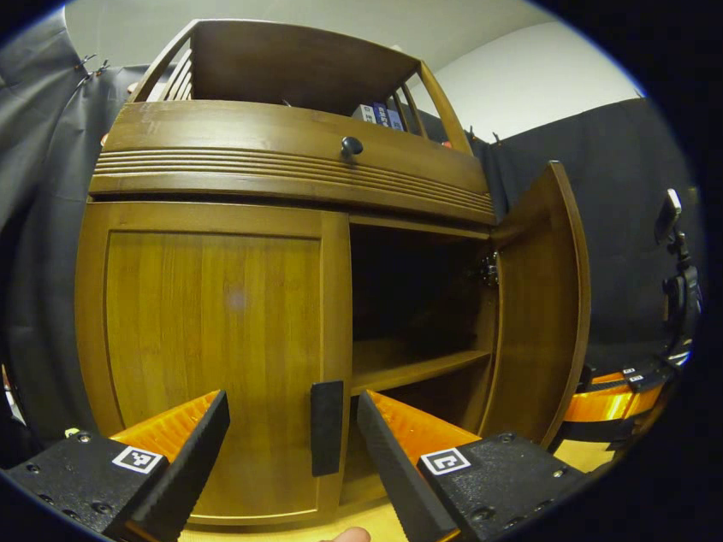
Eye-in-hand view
Depth comparison of the spot at (525, 291) and the spot at (275, 413): the farther is the spot at (525, 291).
The distance from the camera to the spot at (388, 206) is 31 cm.
The estimated distance from the spot at (370, 284) to the spot at (275, 413) is 47 cm.
